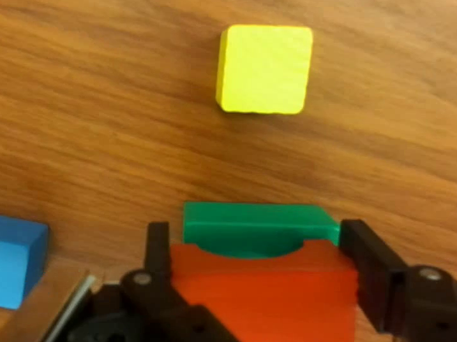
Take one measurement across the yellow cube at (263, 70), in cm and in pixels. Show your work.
True size ~ 3.0 cm
Endpoints: (261, 113), (266, 25)
Size in the image = sqrt((266 - 261)**2 + (113 - 25)**2) = 88 px
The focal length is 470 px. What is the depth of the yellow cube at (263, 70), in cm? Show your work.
Depth = focal length * true size / size in the image = 470 * 3.0 / 88 = 16.0 cm
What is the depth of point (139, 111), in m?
0.197
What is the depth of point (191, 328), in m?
0.094
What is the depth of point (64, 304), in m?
0.108
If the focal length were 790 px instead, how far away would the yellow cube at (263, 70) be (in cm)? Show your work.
Depth = focal length * true size / size in the image = 790 * 3.0 / 88 = 26.9 cm
